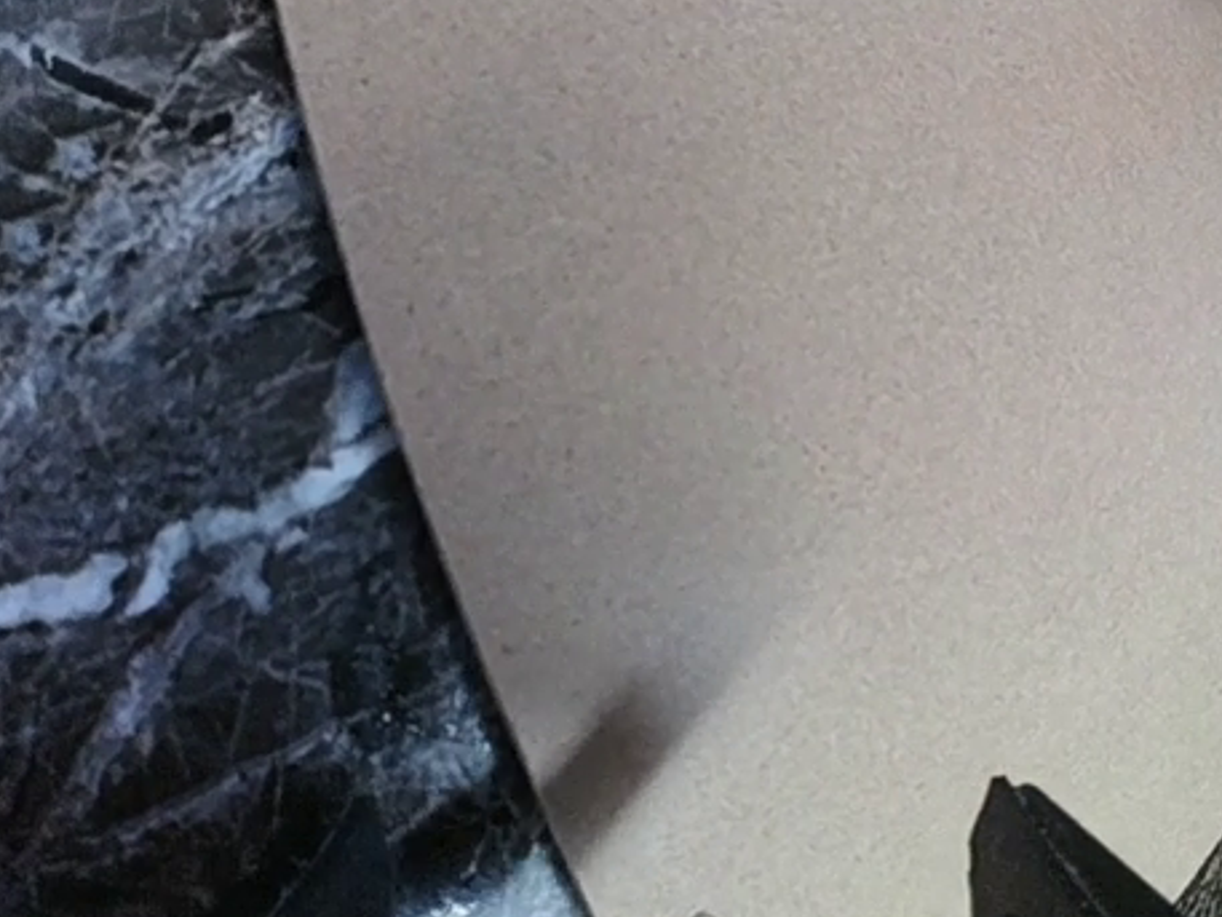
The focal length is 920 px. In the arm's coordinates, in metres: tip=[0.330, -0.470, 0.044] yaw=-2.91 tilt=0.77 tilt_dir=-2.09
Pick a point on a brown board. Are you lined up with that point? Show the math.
Brown board: at (787, 110)
Going straight down, the gripper lands at: (587, 792)
Error right in the picture ≈ 0.035 m
Error up in the picture ≈ 0.097 m
Picture right, in the arm's axes = (cos(yaw), sin(yaw)) = (cos(-2.91), sin(-2.91)) = (-0.973, -0.230)
Picture up, in the arm's axes = (-sin(yaw), cos(yaw)) = (0.230, -0.973)
Move = error right × picture right + error up × picture up = 0.035 × (-0.973, -0.230) + 0.097 × (0.230, -0.973) = (-0.012, -0.102) m
New position = tip + move = (0.330, -0.470) + (-0.012, -0.102) = (0.318, -0.572) m
Length of the move = √((-0.012)² + (-0.102)²) = 0.103 m
Lined up (within 0.02 m)? 0.103 ≥ 0.02, so no
